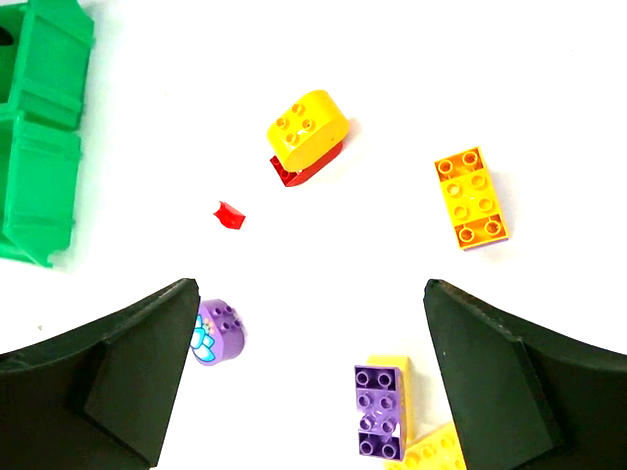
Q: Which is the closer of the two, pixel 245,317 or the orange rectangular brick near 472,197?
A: the orange rectangular brick near 472,197
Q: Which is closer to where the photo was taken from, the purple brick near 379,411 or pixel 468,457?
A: pixel 468,457
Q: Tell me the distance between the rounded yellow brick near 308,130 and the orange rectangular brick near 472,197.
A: 12.4 cm
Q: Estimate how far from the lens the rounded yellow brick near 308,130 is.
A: 28.8 cm
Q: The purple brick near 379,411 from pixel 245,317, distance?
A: 15.5 cm
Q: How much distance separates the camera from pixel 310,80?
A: 35.6 cm
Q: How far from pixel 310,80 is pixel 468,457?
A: 32.4 cm
